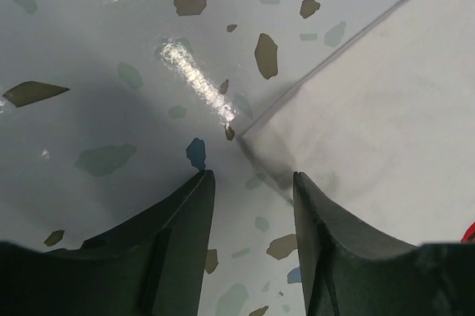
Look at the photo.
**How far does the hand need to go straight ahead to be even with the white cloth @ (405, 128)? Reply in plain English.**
Roughly 6.0 centimeters.

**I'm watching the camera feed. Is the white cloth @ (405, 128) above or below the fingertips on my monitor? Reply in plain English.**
In the camera image, the white cloth @ (405, 128) is above the fingertips.

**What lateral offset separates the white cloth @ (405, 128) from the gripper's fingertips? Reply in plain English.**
Maybe 9.9 centimeters right.

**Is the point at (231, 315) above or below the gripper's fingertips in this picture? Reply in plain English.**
In the picture, the point at (231, 315) is below the gripper's fingertips.

